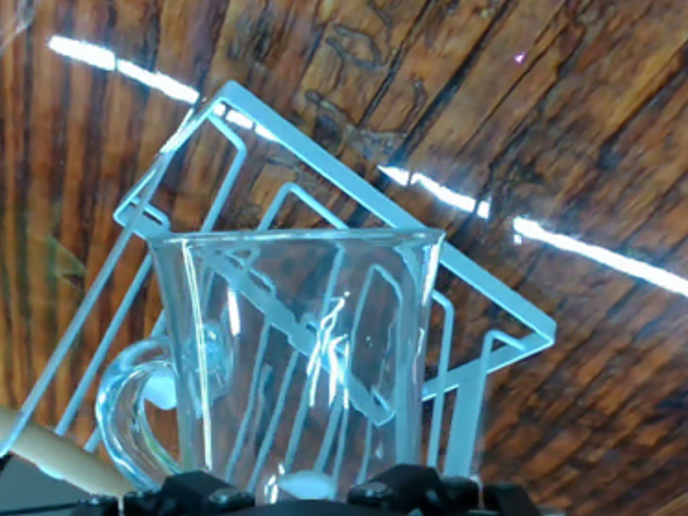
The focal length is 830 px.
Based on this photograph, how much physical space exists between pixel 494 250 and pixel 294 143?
0.12m

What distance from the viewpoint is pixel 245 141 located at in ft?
1.44

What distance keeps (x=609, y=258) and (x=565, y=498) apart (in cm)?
26.5

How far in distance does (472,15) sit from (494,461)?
367mm

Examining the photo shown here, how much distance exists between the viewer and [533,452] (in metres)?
0.60

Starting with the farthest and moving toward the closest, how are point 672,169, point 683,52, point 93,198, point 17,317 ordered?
1. point 17,317
2. point 93,198
3. point 672,169
4. point 683,52

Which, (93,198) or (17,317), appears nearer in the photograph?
(93,198)

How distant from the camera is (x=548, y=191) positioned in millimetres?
416

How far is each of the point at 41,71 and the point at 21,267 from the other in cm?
19.1

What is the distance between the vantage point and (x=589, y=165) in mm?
399

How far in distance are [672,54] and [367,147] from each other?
14.5cm

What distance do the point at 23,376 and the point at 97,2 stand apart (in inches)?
16.28

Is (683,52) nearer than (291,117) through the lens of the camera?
Yes

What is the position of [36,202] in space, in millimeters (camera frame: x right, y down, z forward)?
(-194, -35, 521)

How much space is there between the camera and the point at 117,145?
18.32 inches

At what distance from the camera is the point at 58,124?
0.46 m

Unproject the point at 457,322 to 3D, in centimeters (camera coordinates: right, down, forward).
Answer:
(6.8, 3.9, 50.4)

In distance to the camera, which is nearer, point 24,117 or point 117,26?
point 117,26

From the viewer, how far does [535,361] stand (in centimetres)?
51.9

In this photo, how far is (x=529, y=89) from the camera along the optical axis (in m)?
0.38

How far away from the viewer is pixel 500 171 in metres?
0.41

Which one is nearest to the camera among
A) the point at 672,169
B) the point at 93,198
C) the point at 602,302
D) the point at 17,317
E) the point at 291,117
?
the point at 672,169

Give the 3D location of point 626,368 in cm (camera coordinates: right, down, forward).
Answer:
(16.7, 6.6, 50.3)
